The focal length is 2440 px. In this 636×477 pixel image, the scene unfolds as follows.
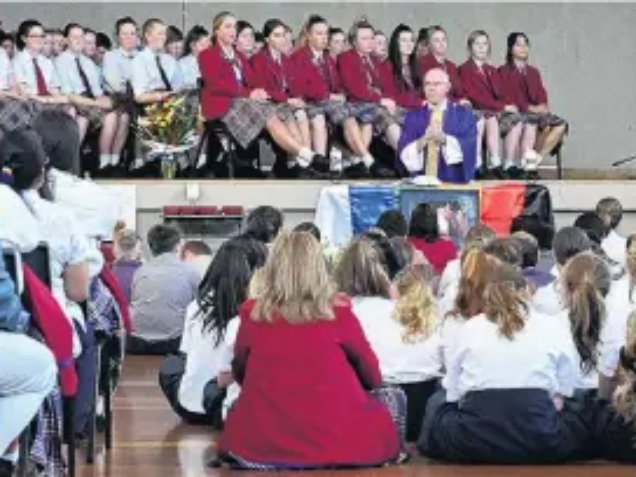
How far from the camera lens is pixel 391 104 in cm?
1737

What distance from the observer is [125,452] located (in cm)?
907

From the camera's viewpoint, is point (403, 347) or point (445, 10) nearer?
point (403, 347)

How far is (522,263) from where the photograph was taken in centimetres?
1017

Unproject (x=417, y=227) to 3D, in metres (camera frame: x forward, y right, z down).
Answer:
(13.46, 0.55, -0.06)

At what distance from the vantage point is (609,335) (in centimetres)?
851

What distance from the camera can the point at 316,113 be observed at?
17235 millimetres

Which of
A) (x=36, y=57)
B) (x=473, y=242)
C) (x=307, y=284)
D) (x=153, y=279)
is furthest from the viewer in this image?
(x=36, y=57)

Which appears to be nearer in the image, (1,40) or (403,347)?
(403,347)

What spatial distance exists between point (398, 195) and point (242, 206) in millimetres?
1260

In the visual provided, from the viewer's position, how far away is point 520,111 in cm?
1810

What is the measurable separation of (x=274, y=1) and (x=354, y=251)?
11.1 m

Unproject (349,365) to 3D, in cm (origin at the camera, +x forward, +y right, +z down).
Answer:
(848, 11, 44)

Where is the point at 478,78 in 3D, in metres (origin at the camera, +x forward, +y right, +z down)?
(17.96, 1.18, -1.18)

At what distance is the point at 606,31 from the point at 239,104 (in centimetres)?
491

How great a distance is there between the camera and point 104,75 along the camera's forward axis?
56.5ft

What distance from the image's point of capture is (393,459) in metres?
8.71

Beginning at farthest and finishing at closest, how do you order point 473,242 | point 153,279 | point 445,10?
point 445,10 > point 153,279 > point 473,242

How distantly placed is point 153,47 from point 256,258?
25.0 feet

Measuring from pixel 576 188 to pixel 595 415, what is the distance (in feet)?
28.0

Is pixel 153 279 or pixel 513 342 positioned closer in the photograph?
pixel 513 342

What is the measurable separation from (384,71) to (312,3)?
271cm

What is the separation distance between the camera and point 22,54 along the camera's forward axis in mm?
16721
